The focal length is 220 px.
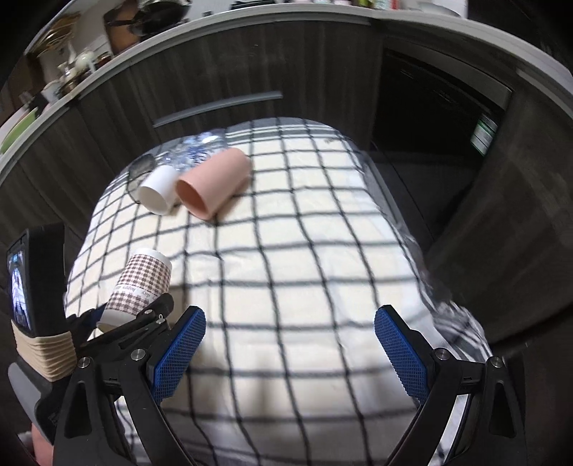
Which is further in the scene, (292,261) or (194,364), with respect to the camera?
(292,261)

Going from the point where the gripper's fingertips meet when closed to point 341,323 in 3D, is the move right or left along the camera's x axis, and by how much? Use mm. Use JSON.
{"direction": "right", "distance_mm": 53}

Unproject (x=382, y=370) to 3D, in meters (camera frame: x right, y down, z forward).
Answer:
(0.092, 0.122, 0.181)

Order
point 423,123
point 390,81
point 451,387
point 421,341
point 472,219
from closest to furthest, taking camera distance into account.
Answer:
point 451,387
point 421,341
point 472,219
point 423,123
point 390,81

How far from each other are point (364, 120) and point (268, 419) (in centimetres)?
105.9

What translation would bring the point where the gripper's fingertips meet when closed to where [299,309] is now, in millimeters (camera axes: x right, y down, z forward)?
(9, 30, 98)

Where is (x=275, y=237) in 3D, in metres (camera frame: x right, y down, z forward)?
(-0.018, -0.012, 0.280)

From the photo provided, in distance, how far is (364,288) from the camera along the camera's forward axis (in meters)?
0.233

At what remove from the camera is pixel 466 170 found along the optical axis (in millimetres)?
368

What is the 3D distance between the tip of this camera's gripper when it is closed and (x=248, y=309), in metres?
0.116

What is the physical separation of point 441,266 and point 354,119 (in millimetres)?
711

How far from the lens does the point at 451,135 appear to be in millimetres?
383

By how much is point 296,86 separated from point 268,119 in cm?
41.2

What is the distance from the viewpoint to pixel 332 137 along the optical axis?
0.402 m

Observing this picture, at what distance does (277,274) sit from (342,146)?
28.3cm

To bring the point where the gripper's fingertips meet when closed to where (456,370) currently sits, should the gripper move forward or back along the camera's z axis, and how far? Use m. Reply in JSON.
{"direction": "back", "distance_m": 0.075}

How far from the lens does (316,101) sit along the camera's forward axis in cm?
76.6

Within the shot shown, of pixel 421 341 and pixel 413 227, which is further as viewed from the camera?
pixel 413 227

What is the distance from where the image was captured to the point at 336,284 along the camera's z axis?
23.9 cm

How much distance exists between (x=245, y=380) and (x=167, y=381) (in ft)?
0.482

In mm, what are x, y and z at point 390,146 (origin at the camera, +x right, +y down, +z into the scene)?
(396, -397, 738)

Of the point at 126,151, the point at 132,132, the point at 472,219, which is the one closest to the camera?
the point at 472,219

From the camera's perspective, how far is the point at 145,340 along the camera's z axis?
0.112 meters

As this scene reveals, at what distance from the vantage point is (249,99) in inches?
29.02

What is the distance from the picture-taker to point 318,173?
0.343 m

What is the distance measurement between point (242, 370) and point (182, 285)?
5.05 inches

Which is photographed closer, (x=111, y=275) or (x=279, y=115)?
(x=111, y=275)
